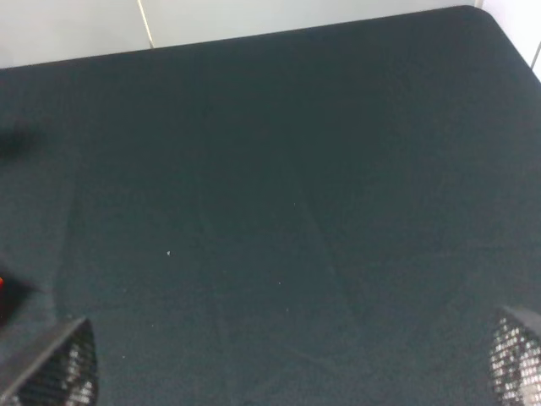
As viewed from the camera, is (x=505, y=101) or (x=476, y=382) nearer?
(x=476, y=382)

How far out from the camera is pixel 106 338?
0.409m

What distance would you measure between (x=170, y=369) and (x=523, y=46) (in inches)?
20.74

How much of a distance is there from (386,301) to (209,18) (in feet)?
1.407

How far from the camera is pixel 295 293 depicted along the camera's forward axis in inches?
16.71

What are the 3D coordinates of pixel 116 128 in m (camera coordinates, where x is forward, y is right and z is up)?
(0.575, -0.173, 0.084)

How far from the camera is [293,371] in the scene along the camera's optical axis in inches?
15.05

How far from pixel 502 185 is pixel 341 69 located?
0.772ft

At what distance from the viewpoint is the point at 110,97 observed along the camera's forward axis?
61.1cm

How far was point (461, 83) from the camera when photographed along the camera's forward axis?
1.913 ft

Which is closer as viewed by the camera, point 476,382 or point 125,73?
point 476,382

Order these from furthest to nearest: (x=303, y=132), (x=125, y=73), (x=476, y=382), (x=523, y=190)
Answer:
(x=125, y=73) > (x=303, y=132) > (x=523, y=190) > (x=476, y=382)

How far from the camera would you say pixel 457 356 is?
382 mm

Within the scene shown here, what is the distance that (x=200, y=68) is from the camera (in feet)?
2.089

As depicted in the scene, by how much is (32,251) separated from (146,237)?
4.03 inches

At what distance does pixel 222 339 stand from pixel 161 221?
0.450ft

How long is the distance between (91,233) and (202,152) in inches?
5.46

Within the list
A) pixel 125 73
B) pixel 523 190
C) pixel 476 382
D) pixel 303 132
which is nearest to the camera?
pixel 476 382

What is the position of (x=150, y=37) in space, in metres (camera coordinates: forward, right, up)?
(0.665, -0.156, 0.213)

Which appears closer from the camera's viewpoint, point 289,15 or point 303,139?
point 303,139

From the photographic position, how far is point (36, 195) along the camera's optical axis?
51.5 centimetres

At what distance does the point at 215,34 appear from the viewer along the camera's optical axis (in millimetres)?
671

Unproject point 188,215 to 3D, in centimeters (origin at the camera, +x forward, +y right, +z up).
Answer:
(48.6, -8.0, -1.1)
